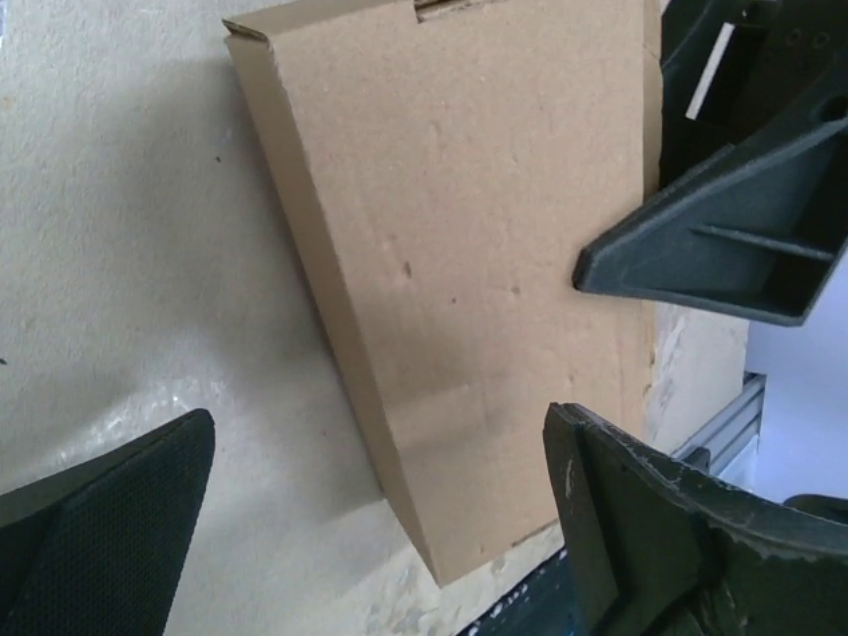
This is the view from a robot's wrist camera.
approach-axis distance from the fingertips to the plain brown thin-cardboard paper box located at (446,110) ... 4.1 cm
the plain brown thin-cardboard paper box L/R of the gripper ... Right
